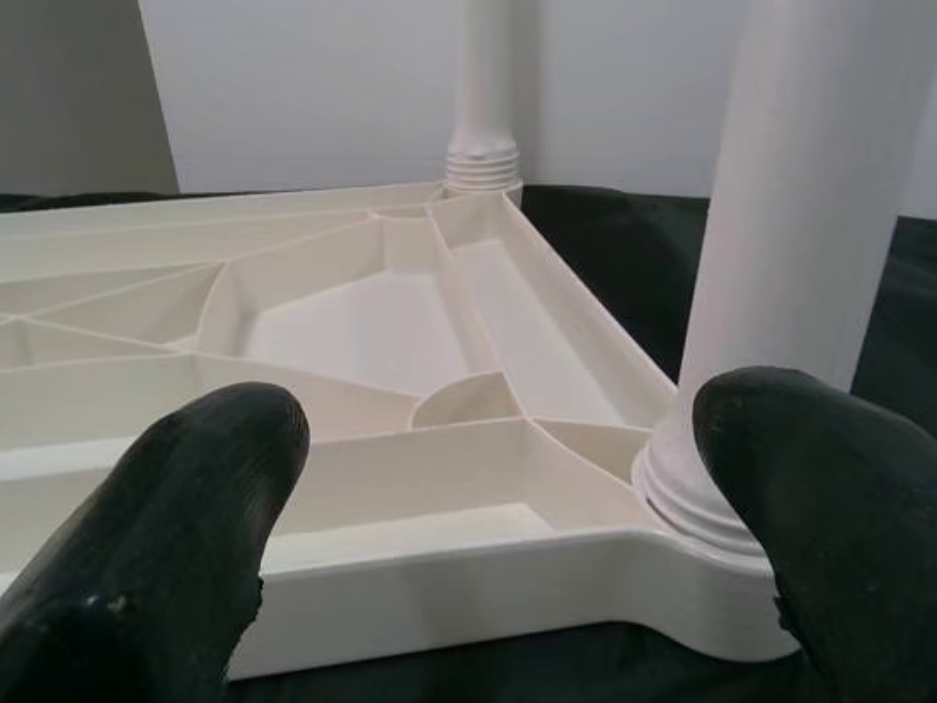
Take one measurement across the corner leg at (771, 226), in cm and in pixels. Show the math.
Real span: about 3.6 cm
Edge pixels: (710, 209), (885, 258)
Span in pixels = sqrt((885 - 710)^2 + (258 - 209)^2) = 182 px
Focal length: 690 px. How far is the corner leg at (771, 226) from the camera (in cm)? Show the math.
Depth = focal length * real span / span in pixels = 690 * 3.6 / 182 = 13.6 cm
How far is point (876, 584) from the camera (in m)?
0.066
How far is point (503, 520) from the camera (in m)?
0.206
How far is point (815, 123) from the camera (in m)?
0.131
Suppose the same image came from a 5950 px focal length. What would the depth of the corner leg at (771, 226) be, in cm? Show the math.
Depth = focal length * real span / span in pixels = 5950 * 3.6 / 182 = 117.7 cm
